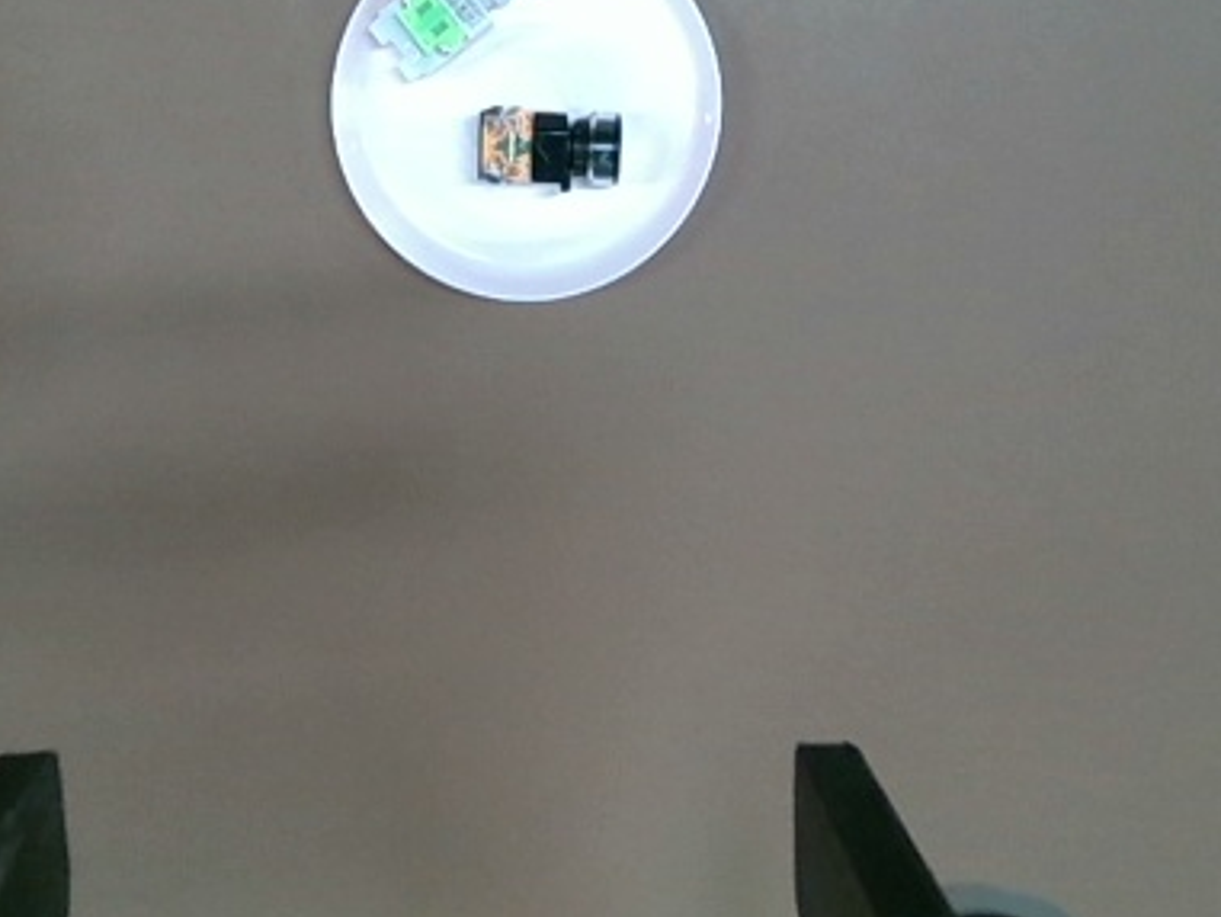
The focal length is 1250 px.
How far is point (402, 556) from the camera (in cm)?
64.6
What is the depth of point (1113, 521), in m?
0.63
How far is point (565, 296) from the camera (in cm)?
60.4
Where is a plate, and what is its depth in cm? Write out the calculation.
Position in the image: (607, 33)
Opposite edges: (331, 104), (719, 104)
Apparent size = 719 - 331 = 388 px
Actual size: about 18.5 cm
Depth = focal length * actual size / apparent size = 1250 * 18.5 / 388 = 59.6 cm
